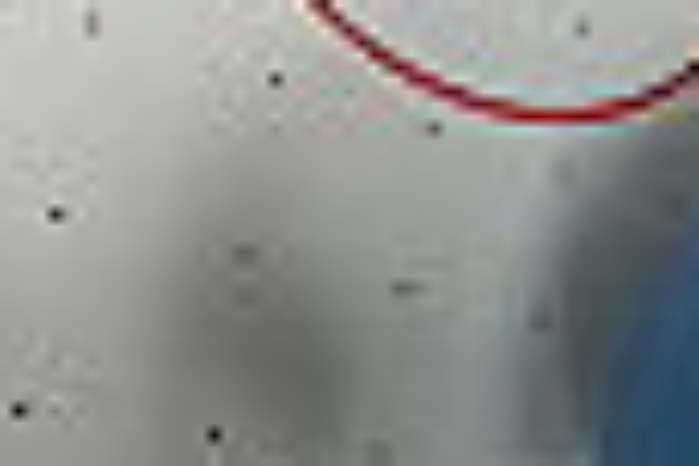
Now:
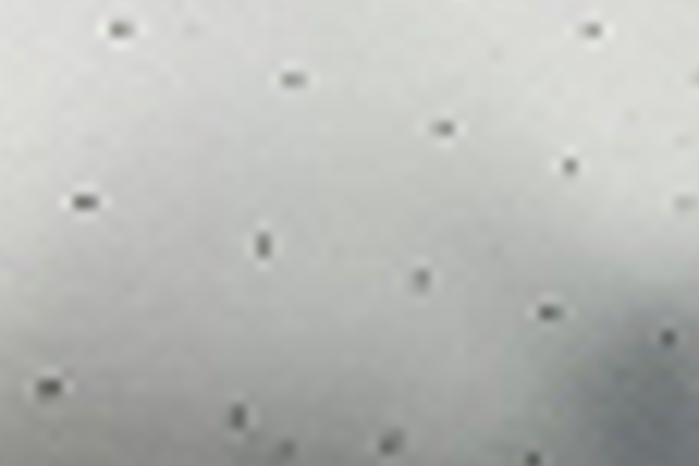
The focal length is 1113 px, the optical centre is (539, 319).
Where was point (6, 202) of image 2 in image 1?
out of view
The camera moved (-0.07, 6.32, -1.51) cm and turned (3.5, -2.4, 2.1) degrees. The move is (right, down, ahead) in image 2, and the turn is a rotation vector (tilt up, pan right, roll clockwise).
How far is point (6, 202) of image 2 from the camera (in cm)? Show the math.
In image 1: out of view, so can't triangulate
Depth ≈ 15.2 cm
